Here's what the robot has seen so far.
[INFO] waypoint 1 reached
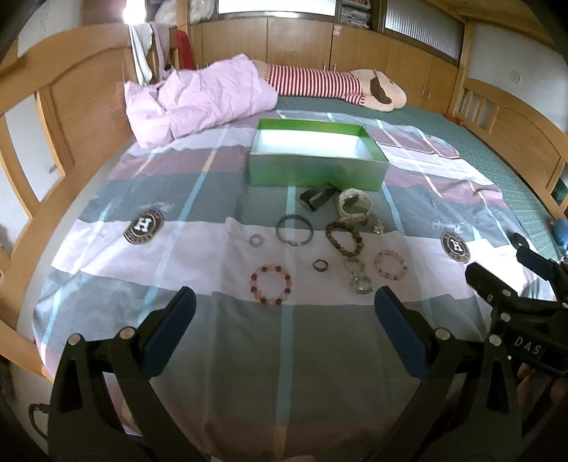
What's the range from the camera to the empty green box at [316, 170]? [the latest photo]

Approximately 39.9cm.

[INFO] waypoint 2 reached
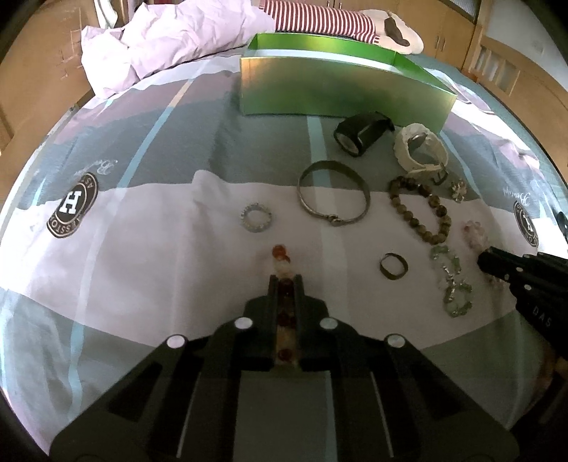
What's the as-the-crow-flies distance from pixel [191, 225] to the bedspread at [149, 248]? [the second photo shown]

My estimate is 3.7cm.

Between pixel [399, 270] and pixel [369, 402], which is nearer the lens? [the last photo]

Pixel [369, 402] is closer.

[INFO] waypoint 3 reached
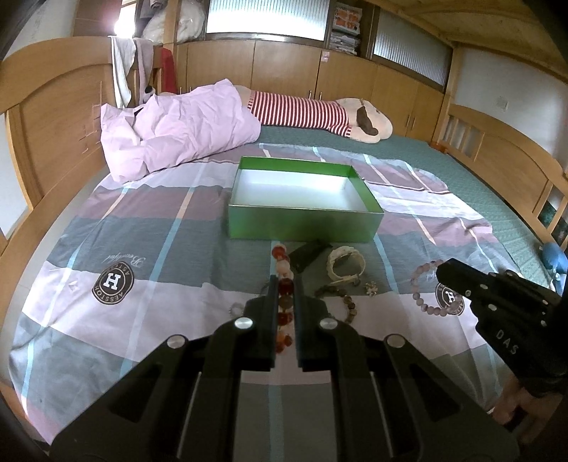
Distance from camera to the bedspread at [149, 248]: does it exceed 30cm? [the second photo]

No

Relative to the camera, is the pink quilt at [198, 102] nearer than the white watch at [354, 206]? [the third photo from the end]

No

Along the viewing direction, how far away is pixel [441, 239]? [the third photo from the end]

Somewhere near 34.4cm.

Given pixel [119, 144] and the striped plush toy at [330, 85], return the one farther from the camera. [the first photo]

It's the striped plush toy at [330, 85].

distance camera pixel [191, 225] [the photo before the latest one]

That's 14.4cm.

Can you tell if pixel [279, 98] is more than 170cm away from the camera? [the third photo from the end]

No

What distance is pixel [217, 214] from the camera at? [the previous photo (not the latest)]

Maybe 15.1cm.

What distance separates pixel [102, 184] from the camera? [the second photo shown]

Roughly 16.7cm.

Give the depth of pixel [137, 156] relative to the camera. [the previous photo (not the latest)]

19.0cm.

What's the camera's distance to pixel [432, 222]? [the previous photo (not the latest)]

Pixel [432, 222] sits about 15.8cm away.

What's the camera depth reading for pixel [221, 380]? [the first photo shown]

Looks like 18.8cm.

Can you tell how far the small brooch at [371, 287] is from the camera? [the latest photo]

Approximately 32.2cm.

